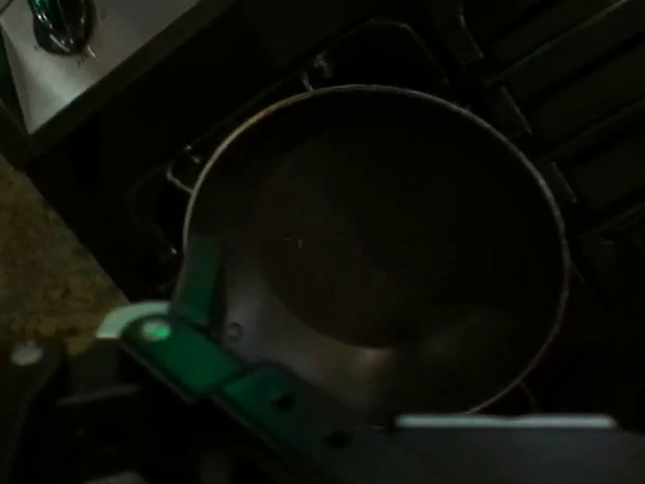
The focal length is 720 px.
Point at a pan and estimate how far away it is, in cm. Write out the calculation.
Location: (374, 208)
Edge pixels: (206, 165), (556, 328)
Apparent size = √((556 - 206)² + (328 - 165)²) = 386 px
Actual size ≈ 20.1 cm
Distance = focal length · actual size / apparent size = 720 · 20.1 / 386 = 37.5 cm
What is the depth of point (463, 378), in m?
0.41
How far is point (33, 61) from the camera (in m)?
0.50
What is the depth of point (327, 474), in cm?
7.9
